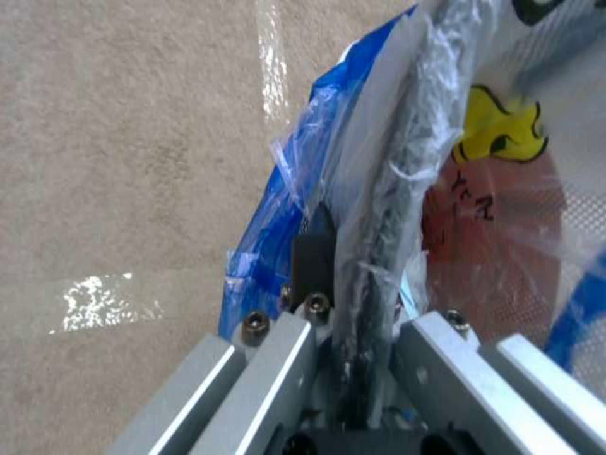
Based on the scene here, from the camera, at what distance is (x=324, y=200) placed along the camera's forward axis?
0.461 ft

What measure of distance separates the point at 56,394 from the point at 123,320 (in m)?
0.076

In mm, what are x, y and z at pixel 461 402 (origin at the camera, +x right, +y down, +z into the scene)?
(36, 30, 69)

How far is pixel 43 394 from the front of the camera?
304 mm

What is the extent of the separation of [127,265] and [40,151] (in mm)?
134

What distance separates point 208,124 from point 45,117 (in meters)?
0.181

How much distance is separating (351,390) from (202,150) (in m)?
0.370

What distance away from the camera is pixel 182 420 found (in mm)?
65

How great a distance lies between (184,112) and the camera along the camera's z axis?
0.413m

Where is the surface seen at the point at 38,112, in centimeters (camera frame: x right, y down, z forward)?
(-30.0, -9.6, 35.0)

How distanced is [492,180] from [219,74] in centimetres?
37.2

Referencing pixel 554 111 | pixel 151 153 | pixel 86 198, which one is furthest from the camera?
pixel 151 153

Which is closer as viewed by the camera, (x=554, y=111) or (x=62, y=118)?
(x=554, y=111)

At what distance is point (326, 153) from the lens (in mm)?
145

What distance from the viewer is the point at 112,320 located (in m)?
0.337

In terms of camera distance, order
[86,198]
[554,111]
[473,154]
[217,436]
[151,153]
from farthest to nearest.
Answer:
1. [151,153]
2. [86,198]
3. [473,154]
4. [554,111]
5. [217,436]

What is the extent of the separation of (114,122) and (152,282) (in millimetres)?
156

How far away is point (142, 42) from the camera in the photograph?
411 millimetres

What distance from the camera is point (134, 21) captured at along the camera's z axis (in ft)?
1.352

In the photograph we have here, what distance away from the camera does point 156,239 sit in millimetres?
369

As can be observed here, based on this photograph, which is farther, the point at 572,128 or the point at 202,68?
the point at 202,68

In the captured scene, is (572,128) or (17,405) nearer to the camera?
(572,128)

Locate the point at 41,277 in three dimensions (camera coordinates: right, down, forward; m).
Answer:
(-0.272, 0.041, 0.322)
